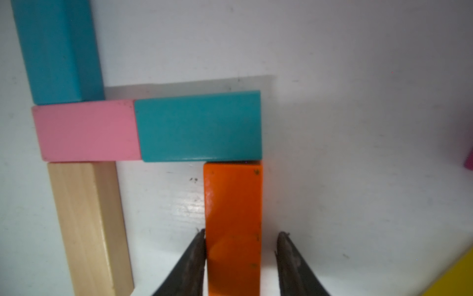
fingertip-to-short teal block at x=207, y=126 distance (meters)	0.065
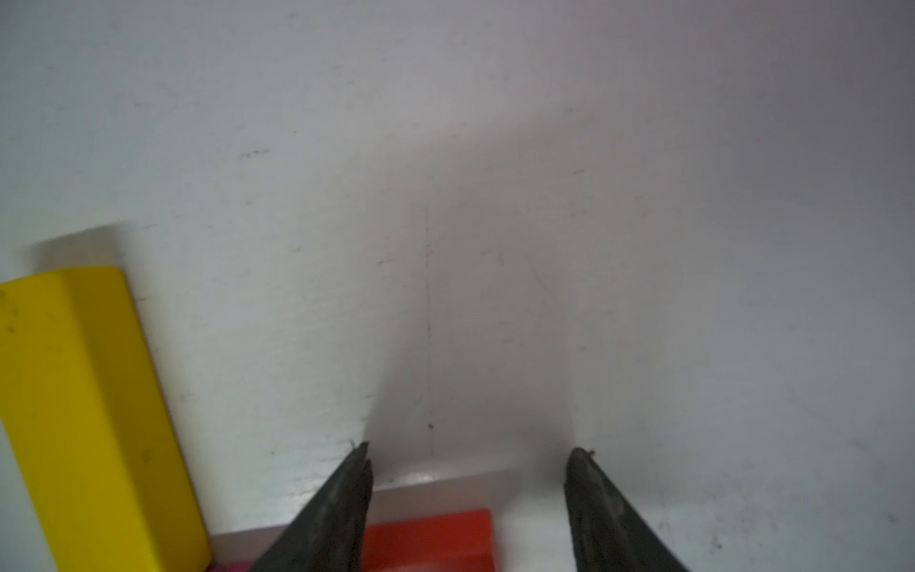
fingertip-to-yellow bar at x=84, y=415 distance (meters)	0.103
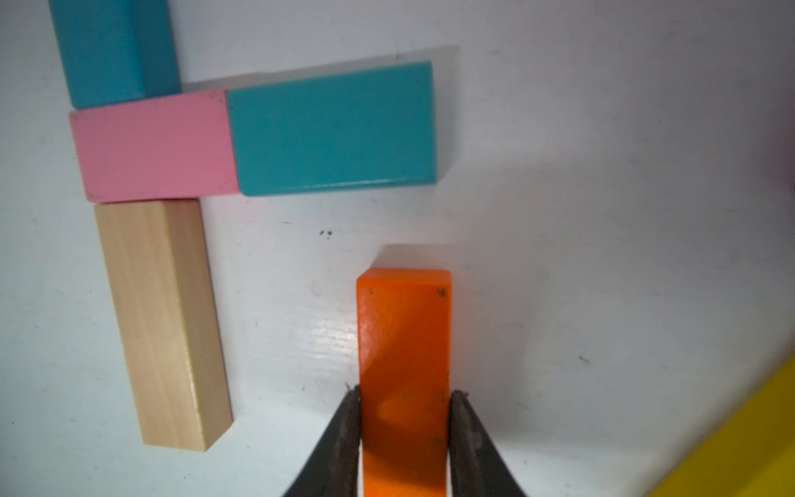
fingertip-to-short teal block at x=332, y=131 distance (meters)	0.086
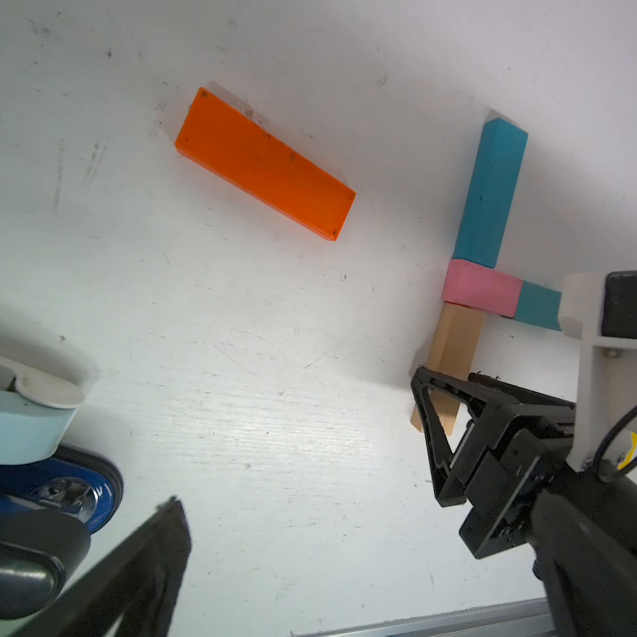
fingertip-to-orange block at x=222, y=140 distance (meters)	0.167
